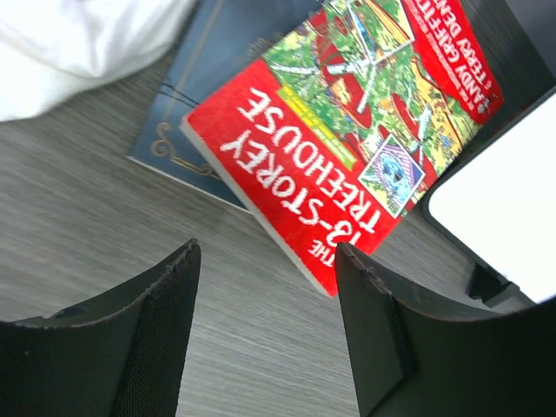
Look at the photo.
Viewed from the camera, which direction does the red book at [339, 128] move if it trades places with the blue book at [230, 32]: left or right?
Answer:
Left
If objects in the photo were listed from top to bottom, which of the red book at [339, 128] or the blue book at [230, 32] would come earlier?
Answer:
The blue book
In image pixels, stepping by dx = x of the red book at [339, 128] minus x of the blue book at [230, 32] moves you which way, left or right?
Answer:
Right
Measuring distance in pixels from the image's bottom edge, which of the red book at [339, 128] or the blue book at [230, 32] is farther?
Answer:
The blue book
